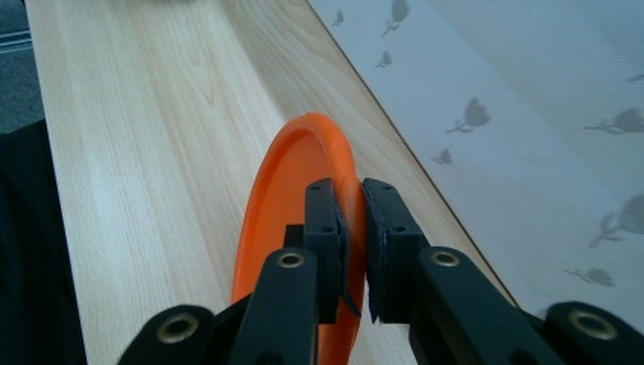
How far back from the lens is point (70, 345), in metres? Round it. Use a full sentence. In camera coordinates, point (70, 345) has a depth of 0.25 metres.
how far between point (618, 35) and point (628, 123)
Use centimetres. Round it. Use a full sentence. Point (628, 123) lies at a distance from point (618, 35) of about 4 centimetres.
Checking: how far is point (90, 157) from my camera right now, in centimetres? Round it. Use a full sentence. The distance between the lens and point (90, 157) is 25 centimetres.
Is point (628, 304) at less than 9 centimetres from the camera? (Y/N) N
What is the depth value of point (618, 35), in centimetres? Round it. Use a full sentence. From the viewpoint of this photo, point (618, 35) is 13 centimetres away.
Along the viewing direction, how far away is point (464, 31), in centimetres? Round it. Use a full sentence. The range from the camera to point (464, 31) is 19 centimetres.
